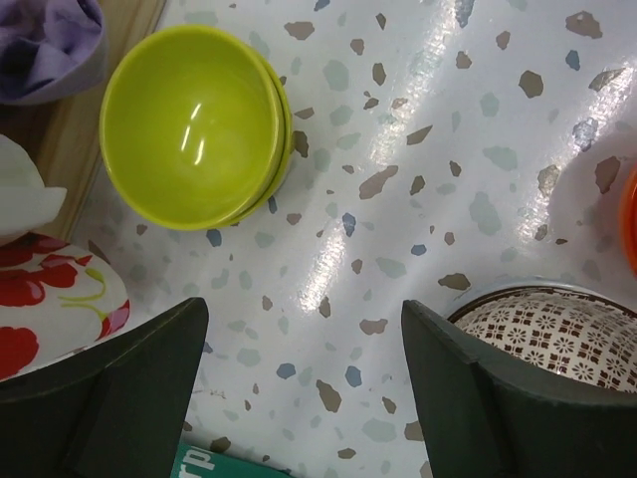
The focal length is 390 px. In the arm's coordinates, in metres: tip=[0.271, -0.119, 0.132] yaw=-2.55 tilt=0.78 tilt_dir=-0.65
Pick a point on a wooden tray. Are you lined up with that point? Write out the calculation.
Wooden tray: pixel (56, 131)
Spot straight below the gripper: (364, 258)
Gap right in the picture ≈ -0.204 m
Gap up in the picture ≈ 0.085 m
Picture right, in the arm's axes = (cos(yaw), sin(yaw)) = (cos(-2.55), sin(-2.55)) = (-0.830, -0.558)
Picture up, in the arm's axes = (-sin(yaw), cos(yaw)) = (0.558, -0.830)
Move = gap right × picture right + gap up × picture up = -0.204 × (-0.830, -0.558) + 0.085 × (0.558, -0.830) = (0.217, 0.043) m
Goal = tip + move = (0.271, -0.119) + (0.217, 0.043) = (0.488, -0.076) m
Length of the move = √(0.217² + 0.043²) = 0.221 m
Lined up (within 0.02 m)? 0.221 ≥ 0.02, so no
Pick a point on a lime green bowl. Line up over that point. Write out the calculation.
Lime green bowl: pixel (193, 121)
Spot straight below the gripper: (364, 258)
Gap right in the picture ≈ -0.106 m
Gap up in the picture ≈ 0.089 m
Picture right, in the arm's axes = (cos(yaw), sin(yaw)) = (cos(-2.55), sin(-2.55)) = (-0.830, -0.558)
Picture up, in the arm's axes = (-sin(yaw), cos(yaw)) = (0.558, -0.830)
Move = gap right × picture right + gap up × picture up = -0.106 × (-0.830, -0.558) + 0.089 × (0.558, -0.830) = (0.138, -0.015) m
Goal = tip + move = (0.271, -0.119) + (0.138, -0.015) = (0.409, -0.134) m
Length of the move = √(0.138² + (-0.015)²) = 0.139 m
Lined up before moving (within 0.02 m)? 0.139 ≥ 0.02, so no
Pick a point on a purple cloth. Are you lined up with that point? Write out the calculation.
Purple cloth: pixel (52, 39)
Spot straight below the gripper: (364, 258)
Gap right in the picture ≈ -0.180 m
Gap up in the picture ≈ 0.135 m
Picture right, in the arm's axes = (cos(yaw), sin(yaw)) = (cos(-2.55), sin(-2.55)) = (-0.830, -0.558)
Picture up, in the arm's axes = (-sin(yaw), cos(yaw)) = (0.558, -0.830)
Move = gap right × picture right + gap up × picture up = -0.180 × (-0.830, -0.558) + 0.135 × (0.558, -0.830) = (0.225, -0.012) m
Goal = tip + move = (0.271, -0.119) + (0.225, -0.012) = (0.496, -0.131) m
Length of the move = √(0.225² + (-0.012)²) = 0.225 m
Lined up (within 0.02 m)? 0.225 ≥ 0.02, so no
